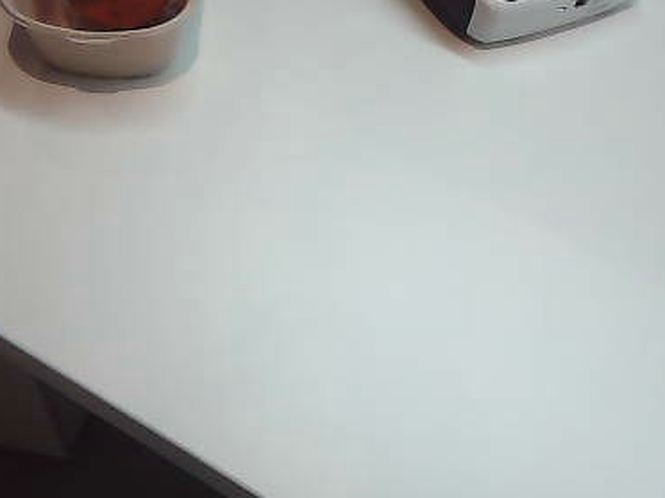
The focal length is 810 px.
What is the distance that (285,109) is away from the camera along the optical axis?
20.37 inches

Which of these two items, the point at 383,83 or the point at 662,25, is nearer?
the point at 383,83

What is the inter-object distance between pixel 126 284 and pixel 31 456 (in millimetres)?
736

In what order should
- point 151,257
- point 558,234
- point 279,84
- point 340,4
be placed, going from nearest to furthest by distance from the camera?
point 151,257 < point 558,234 < point 279,84 < point 340,4

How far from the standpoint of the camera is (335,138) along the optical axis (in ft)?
1.662

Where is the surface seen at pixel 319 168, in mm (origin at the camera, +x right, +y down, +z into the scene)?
(-8, -48, 490)

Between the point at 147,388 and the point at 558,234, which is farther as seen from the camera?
the point at 558,234

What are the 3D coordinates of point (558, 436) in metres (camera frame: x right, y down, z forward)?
(0.112, 0.093, 0.400)

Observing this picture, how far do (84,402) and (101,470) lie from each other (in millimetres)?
718

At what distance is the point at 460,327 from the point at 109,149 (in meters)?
0.227

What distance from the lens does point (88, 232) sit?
44.5 centimetres

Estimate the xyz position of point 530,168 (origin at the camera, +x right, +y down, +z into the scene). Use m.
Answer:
(0.125, -0.051, 0.508)

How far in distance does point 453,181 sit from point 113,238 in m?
0.201

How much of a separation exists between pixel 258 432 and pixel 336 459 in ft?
0.128

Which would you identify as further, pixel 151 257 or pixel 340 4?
pixel 340 4

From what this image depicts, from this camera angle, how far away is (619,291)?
1.501ft

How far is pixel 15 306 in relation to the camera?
41.5cm

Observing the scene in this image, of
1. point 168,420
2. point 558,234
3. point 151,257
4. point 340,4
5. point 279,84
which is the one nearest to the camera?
point 168,420

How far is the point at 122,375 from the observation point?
397mm

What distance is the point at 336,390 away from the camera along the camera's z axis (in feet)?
1.323

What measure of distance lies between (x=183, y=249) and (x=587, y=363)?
22.5 cm

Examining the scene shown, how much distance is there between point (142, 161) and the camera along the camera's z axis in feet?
1.573

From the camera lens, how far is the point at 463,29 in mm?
568
